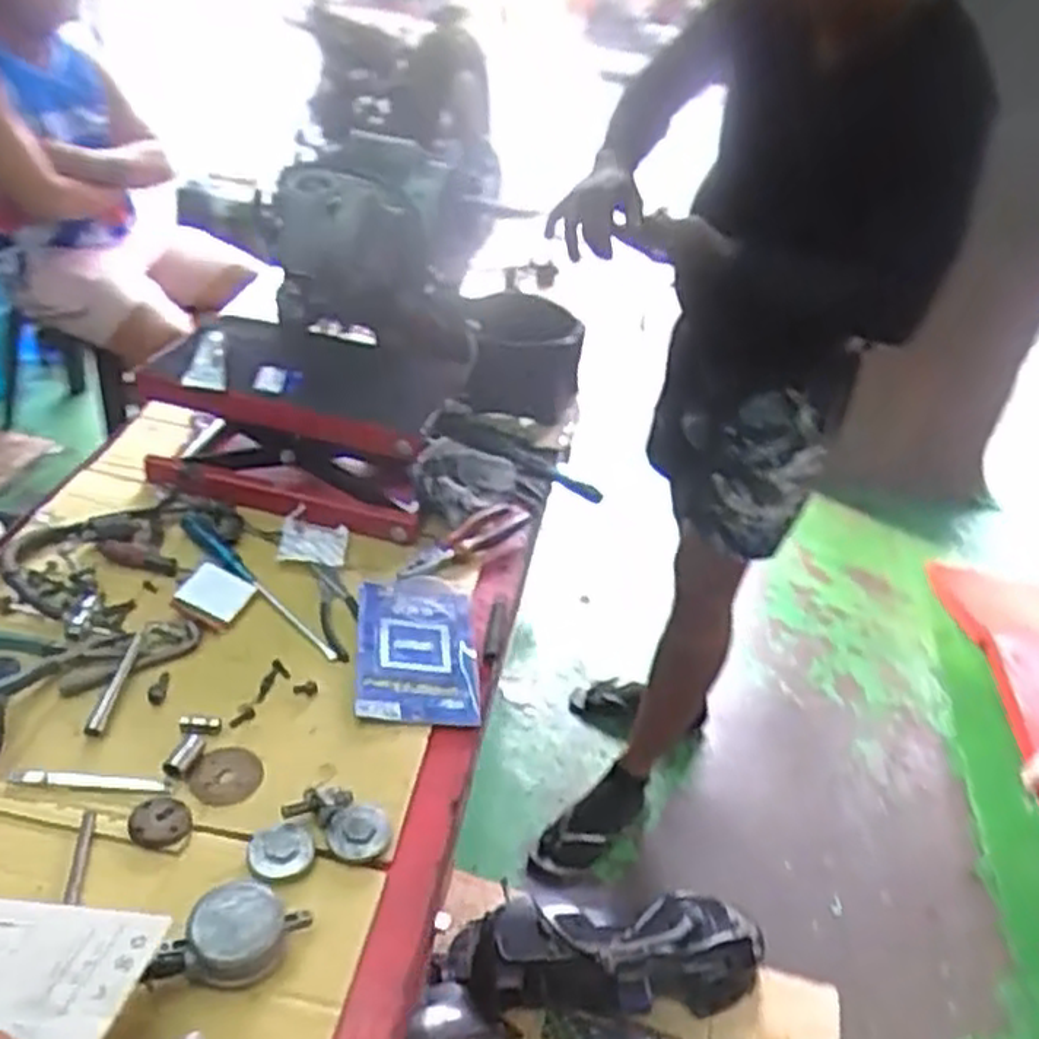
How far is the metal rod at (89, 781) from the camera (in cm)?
85.1
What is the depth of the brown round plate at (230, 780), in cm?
87.2
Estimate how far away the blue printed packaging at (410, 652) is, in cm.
103.3
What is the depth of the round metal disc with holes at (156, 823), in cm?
82.8
